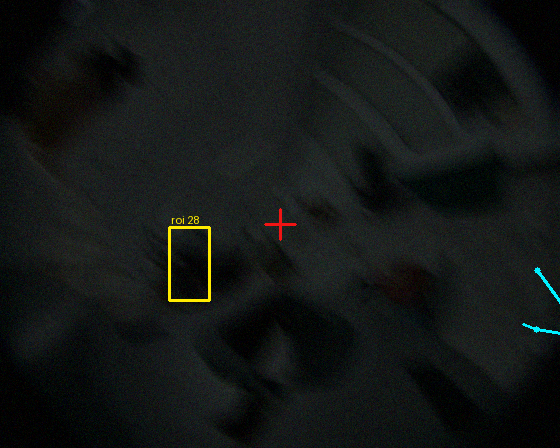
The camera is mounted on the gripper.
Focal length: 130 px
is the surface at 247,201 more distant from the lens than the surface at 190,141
yes

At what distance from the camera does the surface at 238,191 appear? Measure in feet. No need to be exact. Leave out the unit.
15

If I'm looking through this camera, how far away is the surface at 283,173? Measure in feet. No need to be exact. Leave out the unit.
17

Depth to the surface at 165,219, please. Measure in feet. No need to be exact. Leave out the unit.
9

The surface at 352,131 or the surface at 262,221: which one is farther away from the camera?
surface at 262,221

